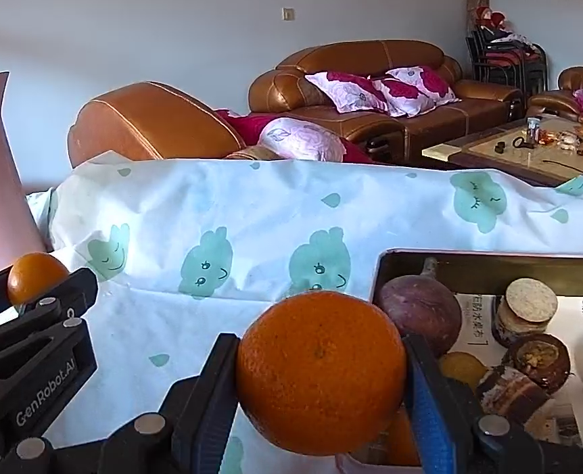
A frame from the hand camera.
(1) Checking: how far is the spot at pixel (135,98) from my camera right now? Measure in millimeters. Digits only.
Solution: 1255
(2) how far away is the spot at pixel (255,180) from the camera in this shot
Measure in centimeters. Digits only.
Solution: 34.1
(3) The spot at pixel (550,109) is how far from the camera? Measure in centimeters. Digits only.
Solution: 279.1
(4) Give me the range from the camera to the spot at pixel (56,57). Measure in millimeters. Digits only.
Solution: 1840
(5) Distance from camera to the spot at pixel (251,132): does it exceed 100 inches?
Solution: No
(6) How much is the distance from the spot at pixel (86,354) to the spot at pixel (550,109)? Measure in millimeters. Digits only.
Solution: 3604
